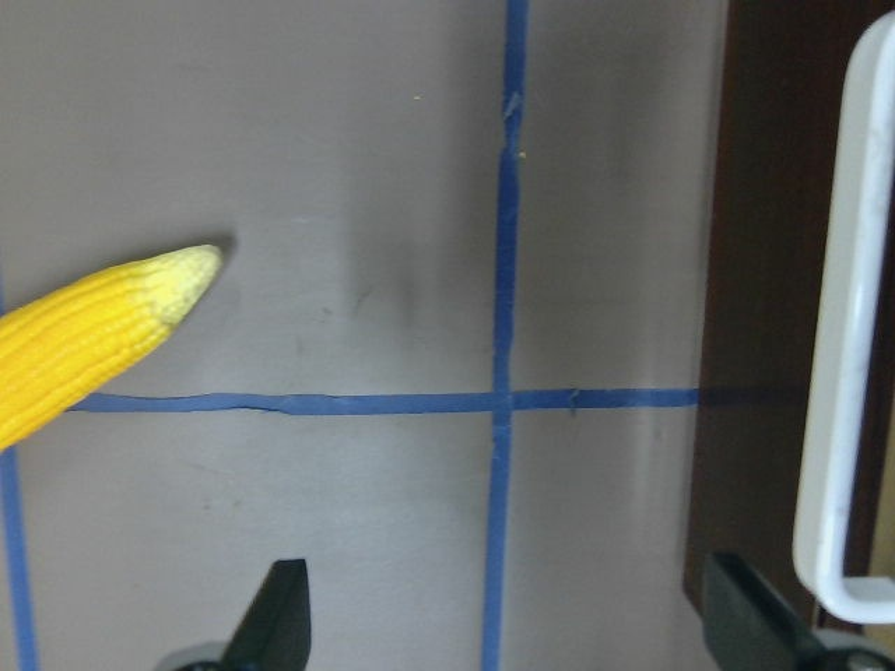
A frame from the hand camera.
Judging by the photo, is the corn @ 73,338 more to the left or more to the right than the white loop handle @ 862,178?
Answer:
left
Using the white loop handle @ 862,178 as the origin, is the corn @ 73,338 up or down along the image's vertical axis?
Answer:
down
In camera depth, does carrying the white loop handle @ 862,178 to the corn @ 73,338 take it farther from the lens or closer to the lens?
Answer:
farther
